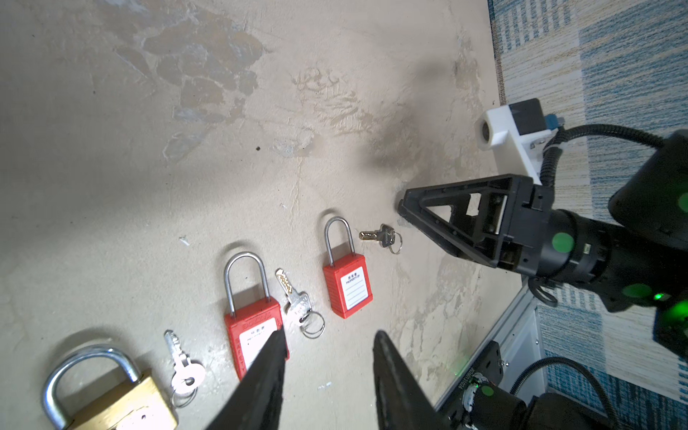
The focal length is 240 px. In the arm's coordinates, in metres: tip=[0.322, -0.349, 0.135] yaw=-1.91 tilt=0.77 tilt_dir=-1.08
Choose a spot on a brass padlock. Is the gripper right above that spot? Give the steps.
Brass padlock: at (123, 402)
Spot straight below the gripper: (245, 285)
Offset right in the image ≈ -0.071 m
Offset up in the image ≈ -0.052 m
Image right, in the arm's axes = (cos(yaw), sin(yaw)) = (cos(-1.91), sin(-1.91)) = (-0.333, -0.943)
Image up, in the arm's axes = (-sin(yaw), cos(yaw)) = (0.943, -0.333)
Move = offset right * image right + offset up * image up = -0.071 * (-0.333, -0.943) + (-0.052) * (0.943, -0.333) = (-0.025, 0.084) m
Goal = tip + move = (0.322, -0.349) + (-0.025, 0.084) = (0.297, -0.265) m
Distance to move = sqrt((-0.025)^2 + 0.084^2) = 0.088 m
Lined up (within 0.02 m)? 0.088 >= 0.02, so no
